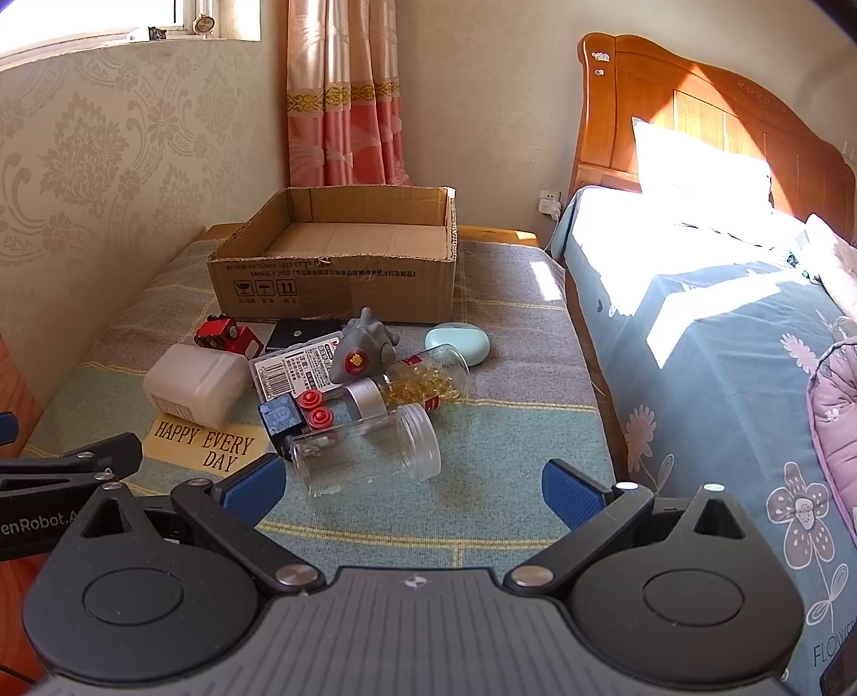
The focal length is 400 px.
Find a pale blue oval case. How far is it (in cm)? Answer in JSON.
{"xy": [471, 341], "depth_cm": 35.9}
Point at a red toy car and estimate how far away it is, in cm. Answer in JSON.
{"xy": [221, 334], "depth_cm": 31.3}
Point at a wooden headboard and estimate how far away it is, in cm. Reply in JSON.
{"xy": [632, 76], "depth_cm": 98.4}
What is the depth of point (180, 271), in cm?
48.3
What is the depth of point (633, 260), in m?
0.862
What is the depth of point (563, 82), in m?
1.141
